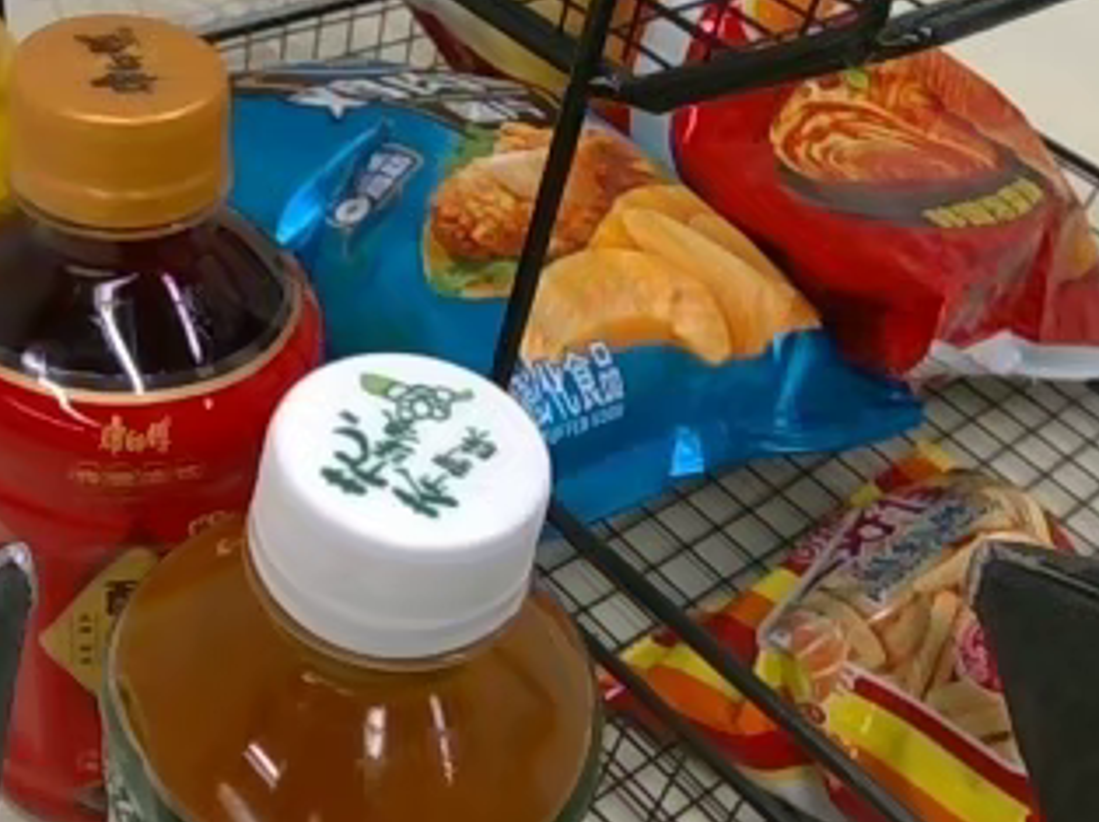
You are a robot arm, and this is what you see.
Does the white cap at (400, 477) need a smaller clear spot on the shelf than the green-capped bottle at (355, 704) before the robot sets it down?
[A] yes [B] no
[A] yes
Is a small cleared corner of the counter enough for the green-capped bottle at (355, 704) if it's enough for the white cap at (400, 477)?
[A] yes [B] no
[B] no
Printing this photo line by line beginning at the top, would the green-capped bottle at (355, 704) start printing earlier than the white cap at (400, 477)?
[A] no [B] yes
[A] no
